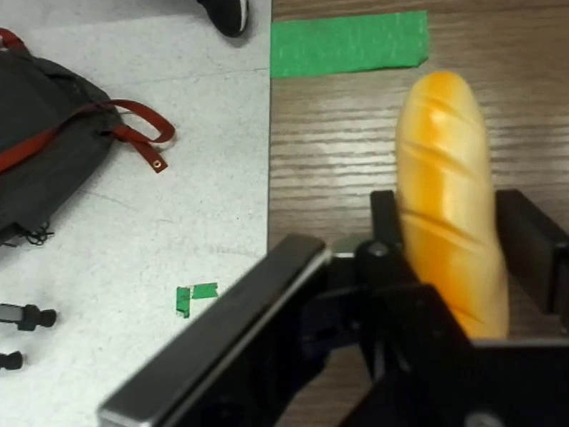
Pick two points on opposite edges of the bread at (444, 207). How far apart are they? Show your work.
Real size: about 2.8 cm
Endpoints: (399, 214), (495, 201)
Size in the image = sqrt((495 - 399)^2 + (214 - 201)^2) = 97 px
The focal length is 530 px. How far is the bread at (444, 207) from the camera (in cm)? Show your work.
Depth = focal length * real size / size in the image = 530 * 2.8 / 97 = 15.3 cm
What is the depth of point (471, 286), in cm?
14.1
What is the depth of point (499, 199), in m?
0.159
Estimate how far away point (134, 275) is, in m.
0.928
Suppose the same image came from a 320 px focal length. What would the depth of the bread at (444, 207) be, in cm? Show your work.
Depth = focal length * real size / size in the image = 320 * 2.8 / 97 = 9.2 cm
